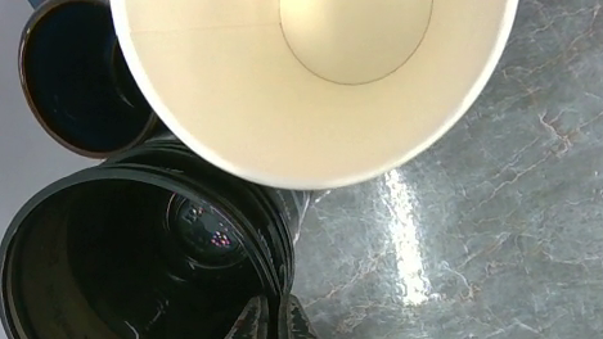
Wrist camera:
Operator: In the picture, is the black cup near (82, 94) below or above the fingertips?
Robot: above
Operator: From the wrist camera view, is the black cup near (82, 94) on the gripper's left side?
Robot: yes
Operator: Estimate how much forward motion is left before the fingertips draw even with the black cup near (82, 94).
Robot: 10.9 centimeters
